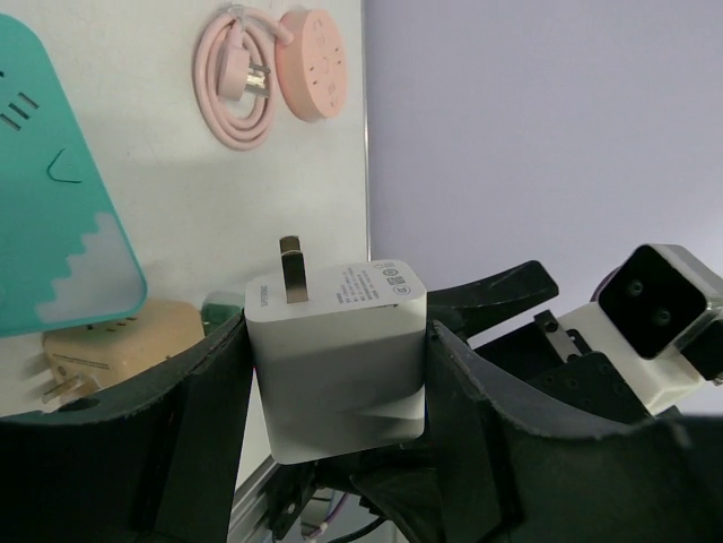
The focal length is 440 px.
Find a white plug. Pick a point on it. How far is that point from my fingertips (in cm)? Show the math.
Where the fingertips would meet: at (342, 327), depth ≈ 14.9 cm
White plug: at (337, 333), depth ≈ 12.8 cm
Ahead = object depth - fingertip depth = 12.8 - 14.9 = -2.1 cm
Right of the fingertips ≈ -0.1 cm
Down from the fingertips ≈ -0.1 cm
Total distance = √(ahead² + right² + down²) = √((-2.1)² + (-0.1)² + (-0.1)²) = 2.1 cm
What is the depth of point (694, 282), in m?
0.181
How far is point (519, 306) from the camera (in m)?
0.210
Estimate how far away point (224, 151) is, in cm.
34.9
